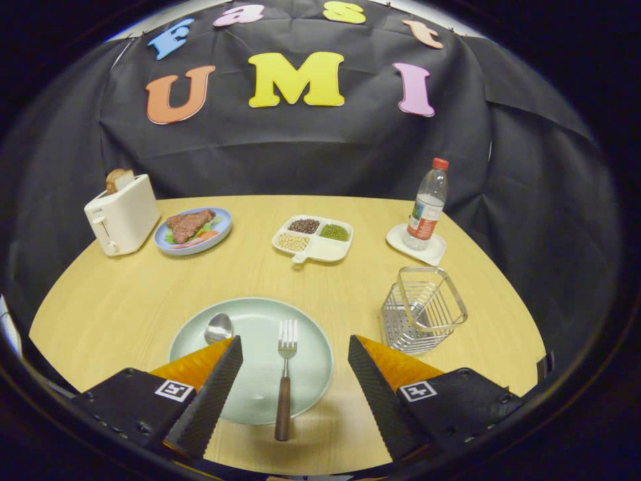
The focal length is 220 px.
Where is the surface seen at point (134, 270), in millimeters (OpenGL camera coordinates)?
(-399, -71, -329)

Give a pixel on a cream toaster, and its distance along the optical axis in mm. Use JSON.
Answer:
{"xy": [121, 214], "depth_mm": 309}

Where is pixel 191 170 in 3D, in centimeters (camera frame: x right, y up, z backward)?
(-51.0, 33.2, -70.6)

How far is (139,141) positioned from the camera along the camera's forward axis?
1.825ft

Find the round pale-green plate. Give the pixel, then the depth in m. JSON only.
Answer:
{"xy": [311, 381], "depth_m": 0.193}

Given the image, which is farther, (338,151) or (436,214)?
(338,151)

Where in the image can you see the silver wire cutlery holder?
(421,308)

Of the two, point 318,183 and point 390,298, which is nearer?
point 390,298

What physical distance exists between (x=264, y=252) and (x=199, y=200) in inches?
16.80

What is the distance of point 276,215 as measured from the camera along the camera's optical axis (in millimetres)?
573

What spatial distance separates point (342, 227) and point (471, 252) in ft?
1.184

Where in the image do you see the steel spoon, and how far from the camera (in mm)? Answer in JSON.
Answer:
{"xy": [218, 328], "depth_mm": 241}

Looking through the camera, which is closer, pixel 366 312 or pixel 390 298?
pixel 390 298

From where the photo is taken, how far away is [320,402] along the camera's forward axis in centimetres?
17.0

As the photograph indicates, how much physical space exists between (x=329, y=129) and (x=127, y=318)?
87.2 centimetres

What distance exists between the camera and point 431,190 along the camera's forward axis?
1.255 feet

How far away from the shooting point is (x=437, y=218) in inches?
16.27

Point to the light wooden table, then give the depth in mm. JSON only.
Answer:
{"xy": [137, 300], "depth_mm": 261}

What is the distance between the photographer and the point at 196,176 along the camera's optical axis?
727mm

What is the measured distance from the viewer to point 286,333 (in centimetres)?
25.4

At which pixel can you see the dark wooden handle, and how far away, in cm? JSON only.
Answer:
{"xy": [284, 381], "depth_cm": 18.8}

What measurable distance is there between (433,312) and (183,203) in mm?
787

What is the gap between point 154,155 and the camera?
61.9 cm
